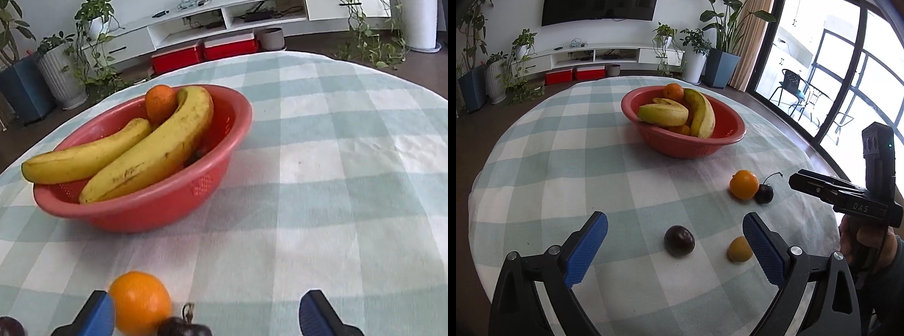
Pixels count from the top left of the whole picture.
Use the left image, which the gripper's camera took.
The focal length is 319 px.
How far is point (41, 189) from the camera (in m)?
0.232
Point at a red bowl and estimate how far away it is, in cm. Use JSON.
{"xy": [153, 218], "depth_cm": 22.4}
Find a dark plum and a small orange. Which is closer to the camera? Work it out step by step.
Dark plum: at (6, 334), depth ≈ 18.5 cm
Small orange: at (161, 101), depth ≈ 28.8 cm
Depths: 18.5 < 28.8
Closer: dark plum
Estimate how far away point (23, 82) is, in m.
2.047
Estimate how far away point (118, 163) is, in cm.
22.0
